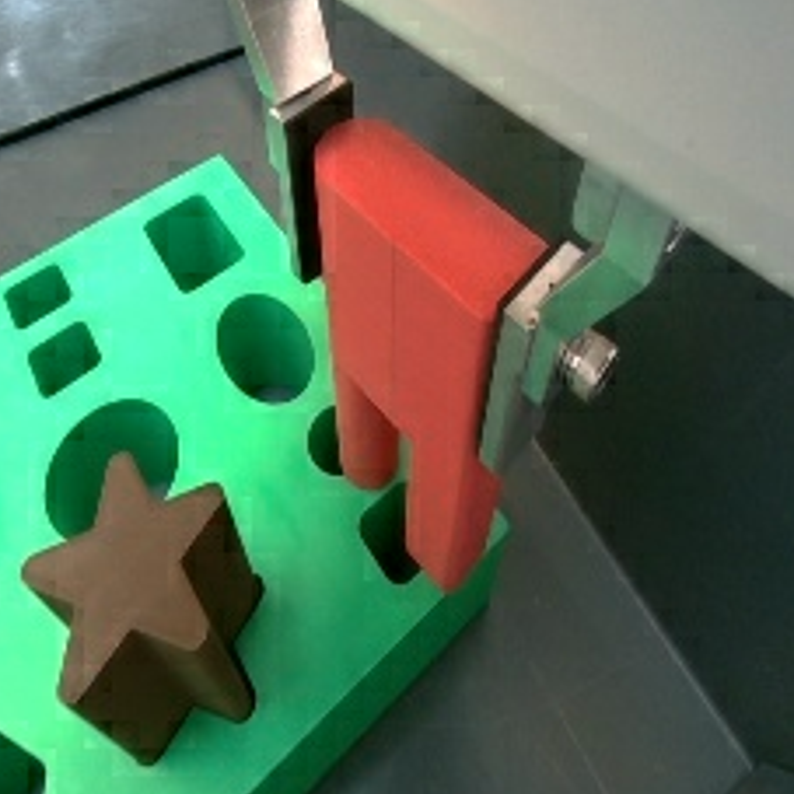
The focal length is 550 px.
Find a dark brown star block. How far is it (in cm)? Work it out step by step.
Pixel: (141, 610)
Endpoints: (72, 636), (245, 560)
Size in pixels = √((245 − 72)² + (636 − 560)²) = 189 px
Physical size ≈ 5.0 cm
Distance from the camera = focal length × physical size ÷ size in pixels = 550 × 5.0 ÷ 189 = 14.6 cm
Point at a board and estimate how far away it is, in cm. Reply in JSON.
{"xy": [155, 449], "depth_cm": 25.2}
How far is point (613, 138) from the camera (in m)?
0.07
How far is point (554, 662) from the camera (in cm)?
22.7
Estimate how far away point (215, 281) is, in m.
0.26
